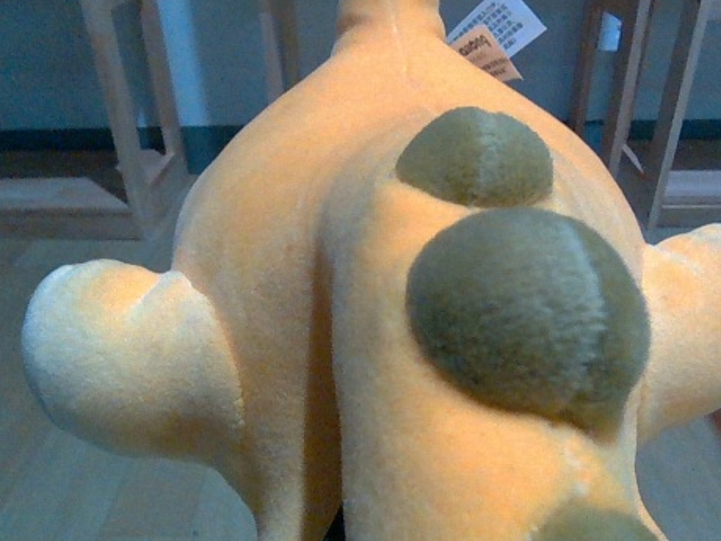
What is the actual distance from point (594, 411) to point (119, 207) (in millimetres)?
1272

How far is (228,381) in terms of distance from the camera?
0.389ft

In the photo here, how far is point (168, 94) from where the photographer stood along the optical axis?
4.410 feet

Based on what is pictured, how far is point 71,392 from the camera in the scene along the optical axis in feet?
0.407

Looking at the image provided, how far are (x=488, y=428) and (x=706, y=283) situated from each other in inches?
4.34

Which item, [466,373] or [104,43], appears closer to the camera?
[466,373]

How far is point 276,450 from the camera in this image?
116 mm

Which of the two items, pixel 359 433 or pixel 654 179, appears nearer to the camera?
pixel 359 433

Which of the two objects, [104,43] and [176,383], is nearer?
[176,383]

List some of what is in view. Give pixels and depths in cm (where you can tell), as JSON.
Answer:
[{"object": "paper tag", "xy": [499, 30]}, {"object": "orange-yellow plush animal", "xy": [356, 306], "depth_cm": 7.1}]

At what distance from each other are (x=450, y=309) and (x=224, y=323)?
0.071 meters

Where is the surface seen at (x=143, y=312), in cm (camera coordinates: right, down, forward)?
(-4.3, 0.8, 12.7)

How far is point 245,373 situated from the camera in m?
0.118

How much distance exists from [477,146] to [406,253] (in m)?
0.014

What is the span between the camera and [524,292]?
0.188 feet

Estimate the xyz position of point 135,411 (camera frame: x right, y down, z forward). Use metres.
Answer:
(-0.043, 0.027, 0.121)

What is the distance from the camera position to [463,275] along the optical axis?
6.0 cm

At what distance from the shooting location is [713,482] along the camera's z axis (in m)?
0.729
